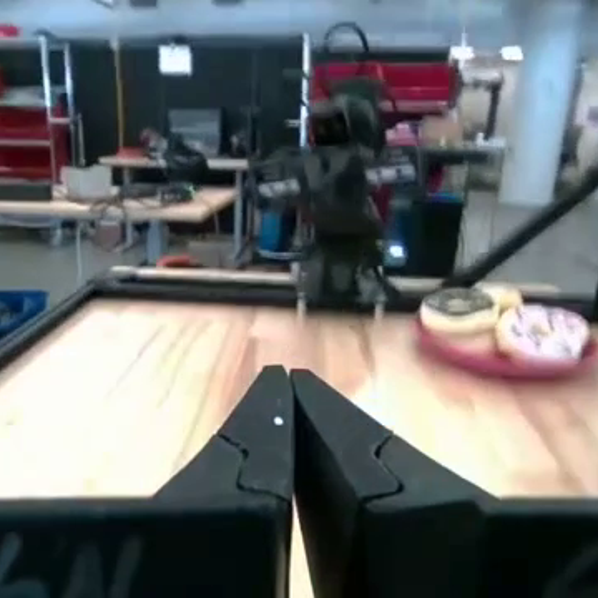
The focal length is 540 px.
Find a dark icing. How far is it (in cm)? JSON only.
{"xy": [455, 301], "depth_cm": 60.3}
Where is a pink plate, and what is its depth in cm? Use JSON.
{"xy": [495, 366], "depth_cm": 54.1}
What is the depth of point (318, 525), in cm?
8.0
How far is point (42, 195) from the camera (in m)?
2.239
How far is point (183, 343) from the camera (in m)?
0.642
